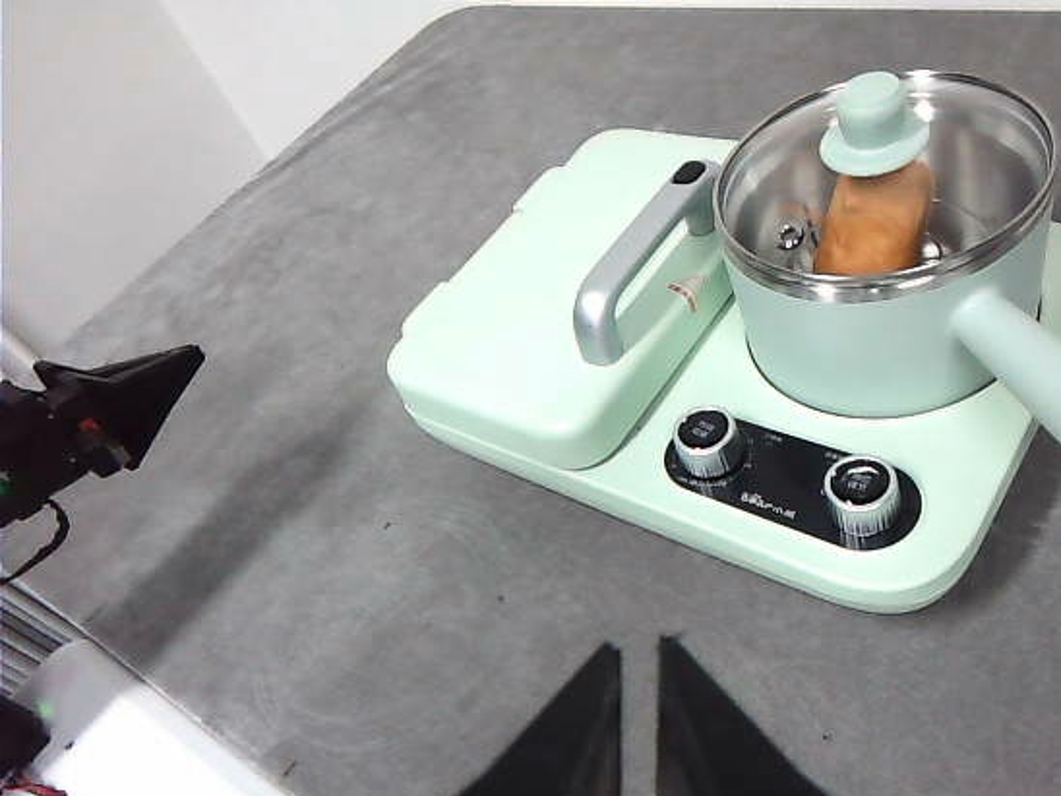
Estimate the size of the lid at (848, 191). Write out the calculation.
Actual span ≈ 15.1 cm
Opposite edges: (718, 220), (1054, 146)
Span in the image = sqrt((1054 - 718)^2 + (220 - 146)^2) = 344 px
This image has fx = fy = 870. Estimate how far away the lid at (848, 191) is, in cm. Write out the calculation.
Distance from the camera = focal length * actual span / span in the image = 870 * 15.1 / 344 = 38.2 cm
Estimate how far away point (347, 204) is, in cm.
82.8
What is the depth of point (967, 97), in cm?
42.3
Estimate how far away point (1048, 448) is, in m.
0.465
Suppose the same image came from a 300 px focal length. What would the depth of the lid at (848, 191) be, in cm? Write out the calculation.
Distance from the camera = focal length * actual span / span in the image = 300 * 15.1 / 344 = 13.2 cm
